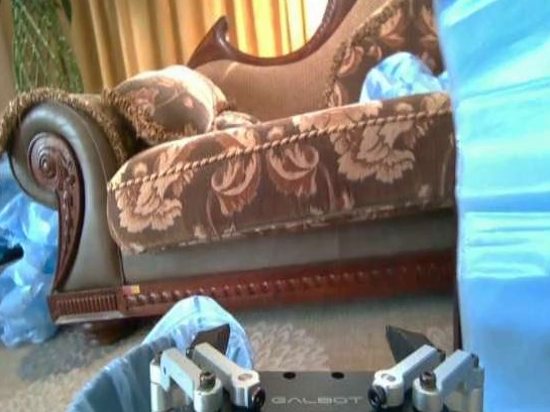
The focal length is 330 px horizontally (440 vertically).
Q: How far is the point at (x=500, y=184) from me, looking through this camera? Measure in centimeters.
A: 18.9 cm
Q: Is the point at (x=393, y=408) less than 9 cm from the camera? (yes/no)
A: no
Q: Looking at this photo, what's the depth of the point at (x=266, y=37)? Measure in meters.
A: 2.367 m
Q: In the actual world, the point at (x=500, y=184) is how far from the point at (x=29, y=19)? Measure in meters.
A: 2.416 m
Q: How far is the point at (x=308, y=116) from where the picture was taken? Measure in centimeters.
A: 87.2 cm
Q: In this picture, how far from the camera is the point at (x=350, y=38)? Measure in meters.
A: 1.416 m
